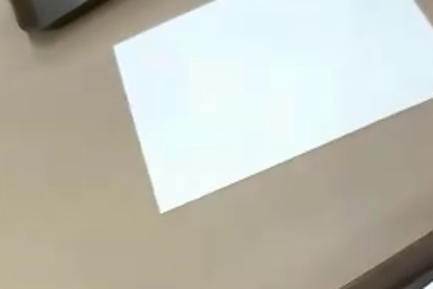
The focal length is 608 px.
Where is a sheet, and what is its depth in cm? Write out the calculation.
Pixel: (286, 67)
Endpoints: (134, 130), (418, 8)
Size in pixels = sqrt((418 - 134)**2 + (130 - 8)**2) = 309 px
True size ~ 29.6 cm
Distance = focal length * true size / size in pixels = 608 * 29.6 / 309 = 58.2 cm
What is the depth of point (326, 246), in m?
0.47
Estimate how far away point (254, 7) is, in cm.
60.4
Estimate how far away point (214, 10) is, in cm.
61.6
